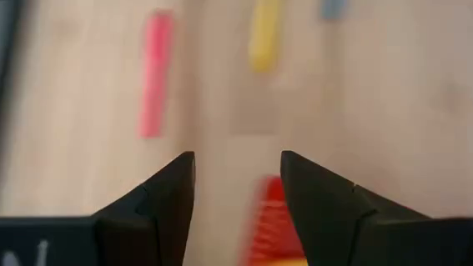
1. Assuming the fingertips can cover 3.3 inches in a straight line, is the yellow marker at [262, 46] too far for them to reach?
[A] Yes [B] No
A
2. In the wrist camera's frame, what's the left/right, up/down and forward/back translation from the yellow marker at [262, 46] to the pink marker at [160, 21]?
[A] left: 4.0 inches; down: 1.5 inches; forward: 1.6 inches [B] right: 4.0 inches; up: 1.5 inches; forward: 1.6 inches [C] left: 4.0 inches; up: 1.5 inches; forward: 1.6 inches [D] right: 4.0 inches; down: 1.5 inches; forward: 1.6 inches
C
